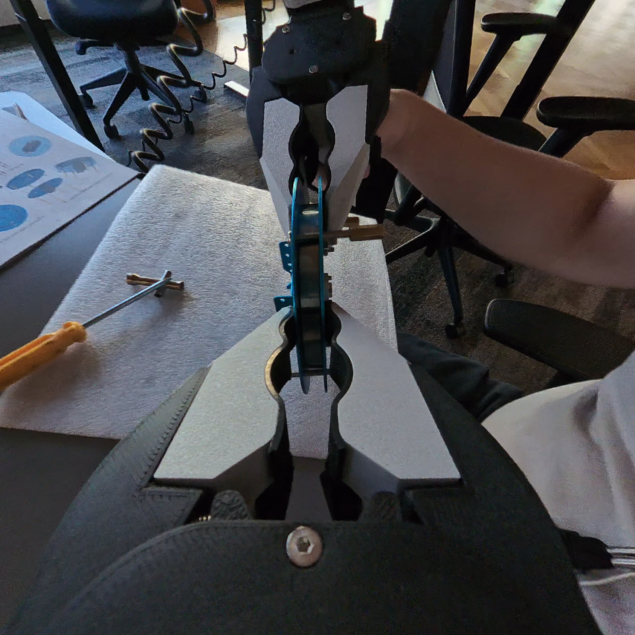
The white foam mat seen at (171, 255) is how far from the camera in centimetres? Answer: Its depth is about 29.0 centimeters.
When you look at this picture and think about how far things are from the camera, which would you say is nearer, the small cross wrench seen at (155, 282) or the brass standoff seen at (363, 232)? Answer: It's the brass standoff.
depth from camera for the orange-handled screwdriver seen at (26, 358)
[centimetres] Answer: About 20.3 centimeters.
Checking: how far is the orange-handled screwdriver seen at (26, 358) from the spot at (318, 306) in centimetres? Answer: Estimated: 21.5 centimeters.
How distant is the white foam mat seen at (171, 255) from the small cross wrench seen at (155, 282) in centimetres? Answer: 4.2 centimeters or so.
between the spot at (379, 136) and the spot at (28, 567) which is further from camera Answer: The spot at (379, 136) is the more distant one.
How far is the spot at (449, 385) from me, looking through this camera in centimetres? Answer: I'd say 37.3 centimeters.
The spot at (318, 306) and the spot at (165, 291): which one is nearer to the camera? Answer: The closer one is the spot at (318, 306).
